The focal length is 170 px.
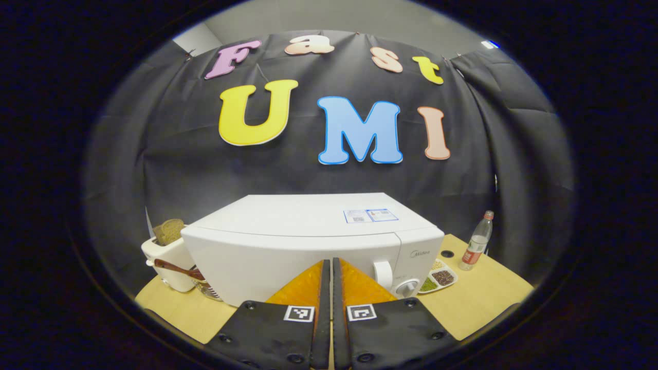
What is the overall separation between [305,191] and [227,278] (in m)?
0.469

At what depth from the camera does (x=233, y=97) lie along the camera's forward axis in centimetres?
52.6

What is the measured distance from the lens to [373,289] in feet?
0.278

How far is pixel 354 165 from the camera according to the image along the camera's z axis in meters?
0.631

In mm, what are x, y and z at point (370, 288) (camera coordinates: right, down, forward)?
(28, 74, 87)

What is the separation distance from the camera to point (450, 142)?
0.655 metres

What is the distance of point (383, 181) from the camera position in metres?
0.645

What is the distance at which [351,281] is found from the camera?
99 millimetres

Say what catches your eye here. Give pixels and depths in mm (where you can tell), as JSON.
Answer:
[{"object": "white microwave", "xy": [287, 247], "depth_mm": 177}, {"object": "water bottle", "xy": [475, 245]}, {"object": "wooden table", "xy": [478, 293]}]

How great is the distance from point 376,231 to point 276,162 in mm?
500

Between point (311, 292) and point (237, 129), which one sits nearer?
point (311, 292)

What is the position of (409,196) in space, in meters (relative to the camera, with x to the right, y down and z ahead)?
(0.352, 0.039, 0.657)

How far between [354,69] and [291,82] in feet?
1.029

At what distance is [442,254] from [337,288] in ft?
2.071

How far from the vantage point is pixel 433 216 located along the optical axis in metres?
0.671

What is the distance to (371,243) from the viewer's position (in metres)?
0.190

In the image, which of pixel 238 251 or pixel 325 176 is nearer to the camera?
pixel 238 251

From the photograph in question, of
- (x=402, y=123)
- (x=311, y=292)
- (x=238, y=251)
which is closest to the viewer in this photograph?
(x=311, y=292)
